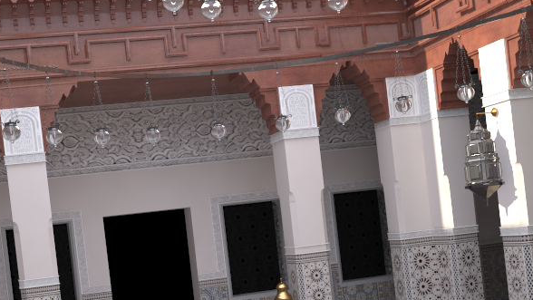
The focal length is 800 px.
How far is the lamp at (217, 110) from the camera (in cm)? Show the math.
Edge pixels: (213, 71), (213, 136)
Physical size ≈ 34.6 cm
Size in the image = 136 - 71 = 65 px
Depth = focal length × physical size / size in the image = 800 × 34.6 / 65 = 425.8 cm
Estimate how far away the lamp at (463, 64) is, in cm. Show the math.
Edge pixels: (458, 35), (471, 99)
Physical size ≈ 31.1 cm
Size in the image = √((471 - 458)² + (99 - 35)²) = 65 px
Depth = focal length × physical size / size in the image = 800 × 31.1 / 65 = 382.8 cm
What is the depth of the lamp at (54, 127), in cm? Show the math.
Edge pixels: (49, 76), (48, 147)
Physical size ≈ 32.8 cm
Size in the image = √((49 - 48)² + (147 - 76)²) = 71 px
Depth = focal length × physical size / size in the image = 800 × 32.8 / 71 = 369.6 cm
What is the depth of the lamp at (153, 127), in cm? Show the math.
Edge pixels: (147, 76), (148, 142)
Physical size ≈ 33.8 cm
Size in the image = √((148 - 147)² + (142 - 76)²) = 66 px
Depth = focal length × physical size / size in the image = 800 × 33.8 / 66 = 409.7 cm
